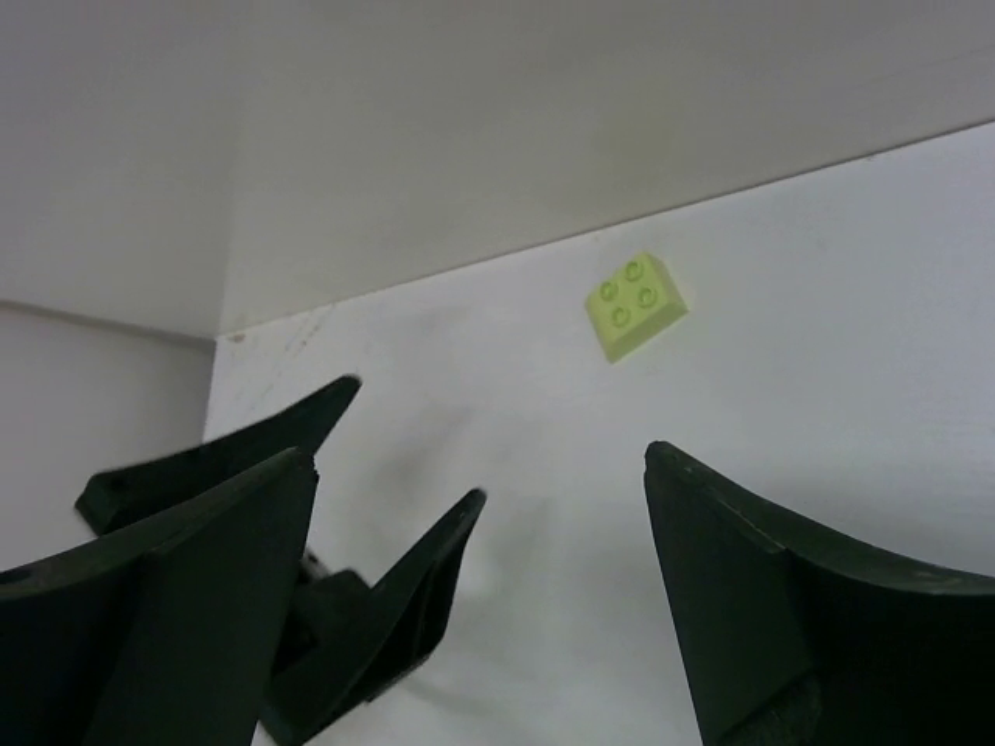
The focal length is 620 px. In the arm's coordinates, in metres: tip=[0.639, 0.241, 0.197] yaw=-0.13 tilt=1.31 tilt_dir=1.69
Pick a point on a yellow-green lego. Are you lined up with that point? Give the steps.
Yellow-green lego: at (638, 302)
Going straight down, the gripper lands at: (742, 511)
Gap right in the picture ≈ -0.023 m
Gap up in the picture ≈ 0.095 m
Picture right, in the arm's axes = (cos(yaw), sin(yaw)) = (cos(-0.13), sin(-0.13)) = (0.992, -0.130)
Picture up, in the arm's axes = (-sin(yaw), cos(yaw)) = (0.130, 0.992)
Move = gap right × picture right + gap up × picture up = -0.023 × (0.992, -0.130) + 0.095 × (0.130, 0.992) = (-0.010, 0.097) m
New position = tip + move = (0.639, 0.241) + (-0.010, 0.097) = (0.629, 0.338) m
Length of the move = √((-0.010)² + 0.097²) = 0.098 m
Lined up (within 0.02 m)? 0.098 ≥ 0.02, so no
